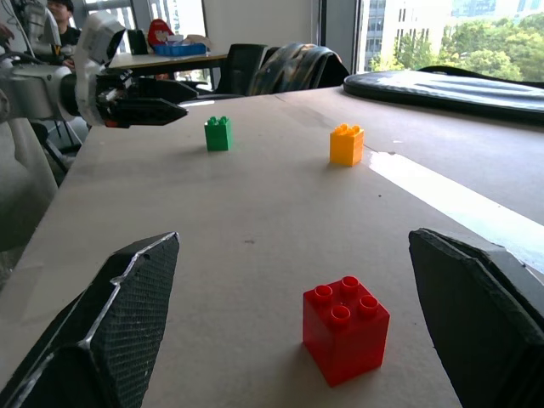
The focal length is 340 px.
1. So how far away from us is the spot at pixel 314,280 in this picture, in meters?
Approximately 0.229 m.
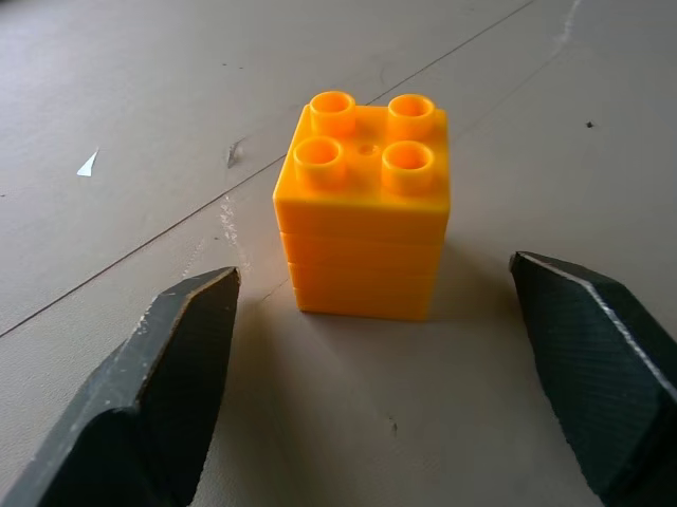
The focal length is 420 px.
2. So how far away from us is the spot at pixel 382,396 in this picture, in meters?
Approximately 0.087 m.
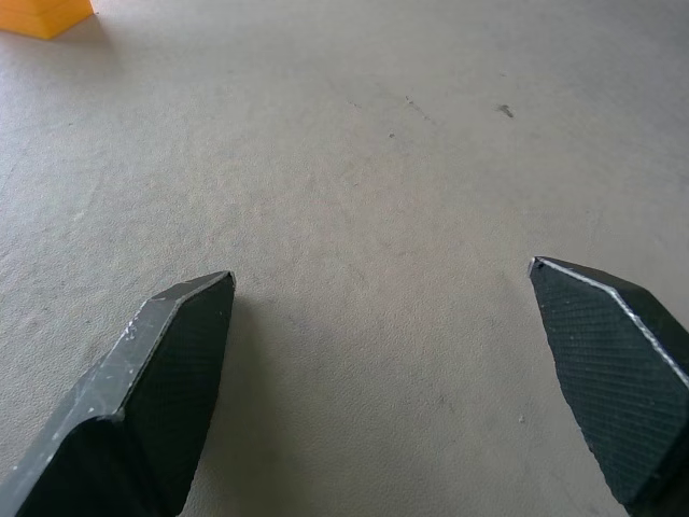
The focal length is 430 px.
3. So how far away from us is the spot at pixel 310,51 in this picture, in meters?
Approximately 0.192 m.
